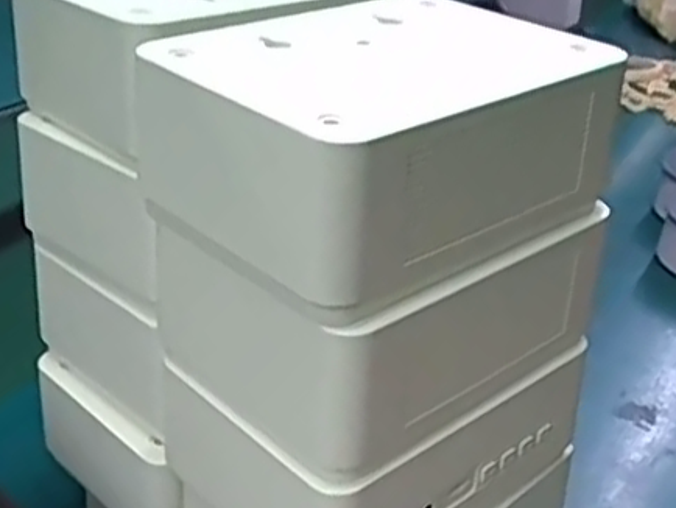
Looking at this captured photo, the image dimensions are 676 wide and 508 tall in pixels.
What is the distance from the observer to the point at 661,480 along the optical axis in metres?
0.547

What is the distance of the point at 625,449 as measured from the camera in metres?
0.568

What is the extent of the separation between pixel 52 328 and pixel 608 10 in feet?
4.159

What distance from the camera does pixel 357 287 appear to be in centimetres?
25.6

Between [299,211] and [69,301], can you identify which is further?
[69,301]

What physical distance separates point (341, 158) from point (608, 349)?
1.544ft

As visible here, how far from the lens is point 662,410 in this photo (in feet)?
1.973

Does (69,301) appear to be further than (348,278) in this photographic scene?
Yes

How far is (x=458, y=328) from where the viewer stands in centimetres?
31.1

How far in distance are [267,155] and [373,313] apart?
53 mm

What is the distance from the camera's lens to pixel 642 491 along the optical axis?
538 mm

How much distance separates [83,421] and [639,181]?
23.74 inches

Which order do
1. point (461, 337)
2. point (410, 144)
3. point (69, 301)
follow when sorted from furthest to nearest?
point (69, 301), point (461, 337), point (410, 144)

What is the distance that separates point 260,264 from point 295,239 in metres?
0.018

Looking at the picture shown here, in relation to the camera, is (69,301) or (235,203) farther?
(69,301)

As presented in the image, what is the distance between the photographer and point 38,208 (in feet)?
1.288

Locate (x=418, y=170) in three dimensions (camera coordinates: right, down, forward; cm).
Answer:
(2.2, -2.3, 25.6)

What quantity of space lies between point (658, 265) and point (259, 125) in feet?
1.943

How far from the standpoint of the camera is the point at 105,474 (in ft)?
1.330

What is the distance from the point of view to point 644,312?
0.754 metres

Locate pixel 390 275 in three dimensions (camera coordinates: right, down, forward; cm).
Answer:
(1.5, 0.6, 26.2)

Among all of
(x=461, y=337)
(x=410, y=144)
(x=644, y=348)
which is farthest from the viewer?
(x=644, y=348)

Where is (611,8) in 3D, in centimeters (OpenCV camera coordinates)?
(43.2, -38.7, 147.9)
